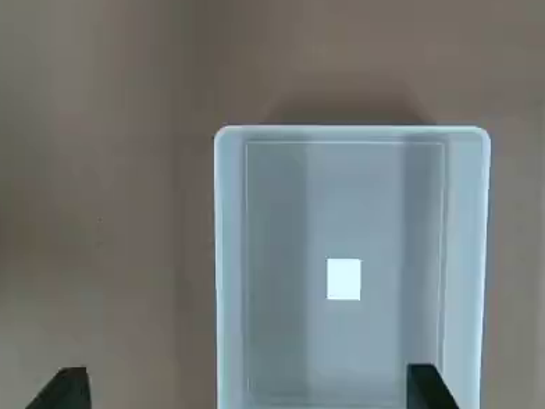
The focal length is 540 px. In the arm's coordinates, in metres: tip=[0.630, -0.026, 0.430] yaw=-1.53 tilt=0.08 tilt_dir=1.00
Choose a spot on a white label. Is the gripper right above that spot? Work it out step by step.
White label: at (344, 278)
Spot straight below the gripper: (301, 203)
Error right in the image: about 0.045 m
Error up in the image: about -0.083 m
Image right, in the arm's axes = (cos(yaw), sin(yaw)) = (cos(-1.53), sin(-1.53)) = (0.041, -0.999)
Image up, in the arm's axes = (-sin(yaw), cos(yaw)) = (0.999, 0.041)
Move = error right * image right + error up * image up = 0.045 * (0.041, -0.999) + (-0.083) * (0.999, 0.041) = (-0.081, -0.048) m
Goal = tip + move = (0.630, -0.026) + (-0.081, -0.048) = (0.549, -0.074) m
Length of the move = sqrt((-0.081)^2 + (-0.048)^2) = 0.094 m
Lined up (within 0.02 m)? 0.094 >= 0.02, so no
